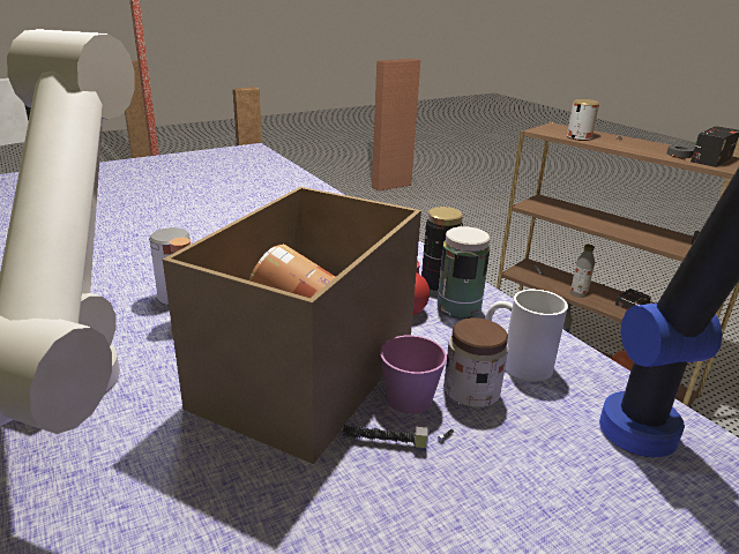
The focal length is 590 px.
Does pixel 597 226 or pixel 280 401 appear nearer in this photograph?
pixel 280 401

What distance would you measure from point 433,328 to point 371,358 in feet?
0.69

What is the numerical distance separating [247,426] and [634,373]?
47.3cm

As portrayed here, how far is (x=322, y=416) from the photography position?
27.06 inches

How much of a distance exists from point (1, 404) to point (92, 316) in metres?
0.27

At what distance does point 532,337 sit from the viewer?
82.7 cm

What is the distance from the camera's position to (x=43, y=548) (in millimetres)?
577

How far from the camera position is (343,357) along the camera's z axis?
70.3 centimetres

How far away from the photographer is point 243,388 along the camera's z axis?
698 millimetres

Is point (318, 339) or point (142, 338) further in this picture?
point (142, 338)

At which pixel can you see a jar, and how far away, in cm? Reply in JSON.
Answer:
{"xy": [463, 271], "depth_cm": 95.9}

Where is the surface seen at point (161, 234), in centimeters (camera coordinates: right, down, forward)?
(-34.7, -7.0, 97.0)

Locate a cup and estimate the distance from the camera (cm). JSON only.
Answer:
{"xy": [411, 384], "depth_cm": 75.1}

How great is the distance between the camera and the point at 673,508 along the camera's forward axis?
66.6 centimetres

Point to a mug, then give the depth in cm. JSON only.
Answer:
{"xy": [532, 332], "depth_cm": 82.4}

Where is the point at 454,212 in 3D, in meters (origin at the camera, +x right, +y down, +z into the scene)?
(0.148, -0.112, 1.047)

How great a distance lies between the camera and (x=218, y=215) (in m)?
1.38

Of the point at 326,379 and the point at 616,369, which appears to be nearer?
the point at 326,379

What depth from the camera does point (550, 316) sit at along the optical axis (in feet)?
2.65

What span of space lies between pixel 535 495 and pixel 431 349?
224 mm
